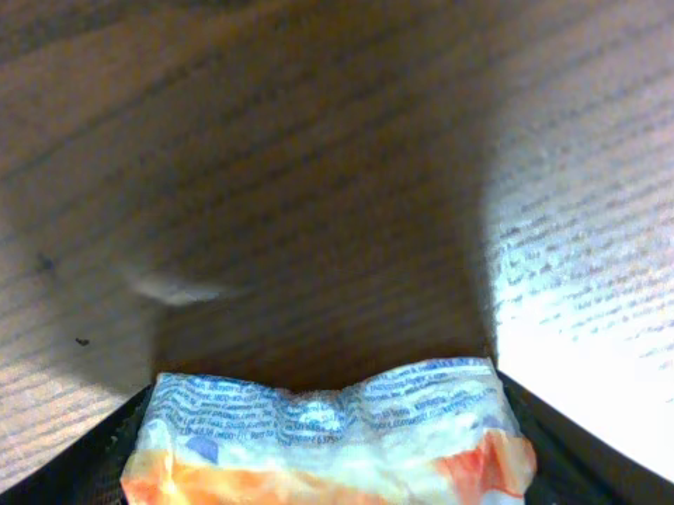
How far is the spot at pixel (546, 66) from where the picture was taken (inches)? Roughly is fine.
Around 3 inches.

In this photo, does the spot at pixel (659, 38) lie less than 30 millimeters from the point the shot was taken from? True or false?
False.

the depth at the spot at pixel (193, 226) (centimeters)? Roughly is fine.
8 centimeters, roughly.

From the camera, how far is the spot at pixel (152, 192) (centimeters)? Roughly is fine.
Its depth is about 7 centimeters.

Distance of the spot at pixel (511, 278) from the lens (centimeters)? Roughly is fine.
Depth: 8 centimeters.

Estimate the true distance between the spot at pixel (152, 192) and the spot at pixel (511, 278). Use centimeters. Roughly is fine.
Looks like 7 centimeters.

